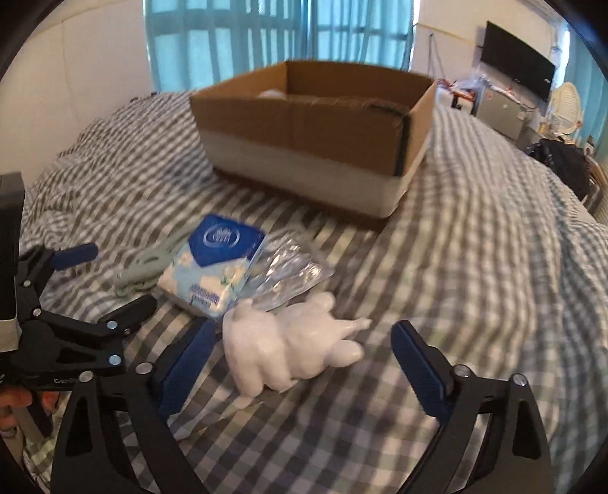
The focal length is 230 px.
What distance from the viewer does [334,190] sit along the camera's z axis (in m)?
0.18

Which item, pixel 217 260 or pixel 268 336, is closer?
pixel 268 336

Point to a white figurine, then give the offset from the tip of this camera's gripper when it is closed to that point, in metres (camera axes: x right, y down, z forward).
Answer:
[292, 349], offset (-0.006, 0.008, -0.025)

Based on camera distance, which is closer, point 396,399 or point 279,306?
point 396,399

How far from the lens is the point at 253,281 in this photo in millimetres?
161

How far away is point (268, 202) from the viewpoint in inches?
8.76

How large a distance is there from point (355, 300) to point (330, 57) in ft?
7.44

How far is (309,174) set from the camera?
0.585ft

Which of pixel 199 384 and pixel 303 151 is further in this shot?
pixel 303 151

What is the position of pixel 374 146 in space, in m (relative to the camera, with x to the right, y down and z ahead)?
(0.044, -0.068, 0.132)

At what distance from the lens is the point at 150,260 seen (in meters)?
0.17

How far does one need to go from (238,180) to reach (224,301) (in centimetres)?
15.1

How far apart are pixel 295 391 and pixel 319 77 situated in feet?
1.17

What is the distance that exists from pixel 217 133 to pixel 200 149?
0.13 metres

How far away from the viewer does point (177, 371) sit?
0.07 metres

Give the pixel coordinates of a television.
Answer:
(516, 72)

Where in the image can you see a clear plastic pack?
[292,269]

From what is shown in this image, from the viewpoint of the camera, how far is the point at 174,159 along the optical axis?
0.941 feet

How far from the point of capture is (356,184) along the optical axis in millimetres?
163

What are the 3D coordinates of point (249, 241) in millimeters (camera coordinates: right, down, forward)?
(-37, -9, 157)
